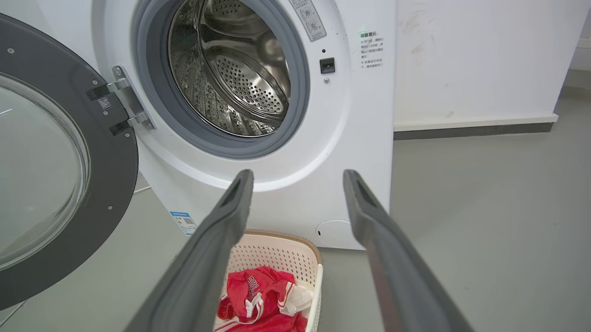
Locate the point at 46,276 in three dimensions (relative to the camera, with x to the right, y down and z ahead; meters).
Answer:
(-0.461, 0.213, 0.400)

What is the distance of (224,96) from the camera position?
29.92 inches

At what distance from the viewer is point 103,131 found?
0.43 m

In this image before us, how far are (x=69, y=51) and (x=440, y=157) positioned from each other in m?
1.06

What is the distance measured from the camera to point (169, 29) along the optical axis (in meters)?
0.43

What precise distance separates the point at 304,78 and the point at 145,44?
29.6cm

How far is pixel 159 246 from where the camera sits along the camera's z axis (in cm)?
76.4

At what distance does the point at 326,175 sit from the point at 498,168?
68.7cm

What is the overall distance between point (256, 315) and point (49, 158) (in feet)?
1.50

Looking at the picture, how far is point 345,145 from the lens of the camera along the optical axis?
0.41 metres

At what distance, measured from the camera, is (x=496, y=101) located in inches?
32.32

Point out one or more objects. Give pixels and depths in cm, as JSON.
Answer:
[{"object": "door", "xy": [115, 175], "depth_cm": 45.7}]

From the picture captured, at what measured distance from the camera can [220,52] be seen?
0.74 metres

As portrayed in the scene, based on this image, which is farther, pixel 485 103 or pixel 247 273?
pixel 485 103

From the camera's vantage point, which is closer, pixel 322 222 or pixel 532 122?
pixel 322 222

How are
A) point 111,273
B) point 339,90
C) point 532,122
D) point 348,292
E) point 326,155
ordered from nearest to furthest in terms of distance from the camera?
point 339,90 → point 326,155 → point 348,292 → point 111,273 → point 532,122

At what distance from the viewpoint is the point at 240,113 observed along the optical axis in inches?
30.00

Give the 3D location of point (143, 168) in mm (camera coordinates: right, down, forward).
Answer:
(-382, 15, 576)
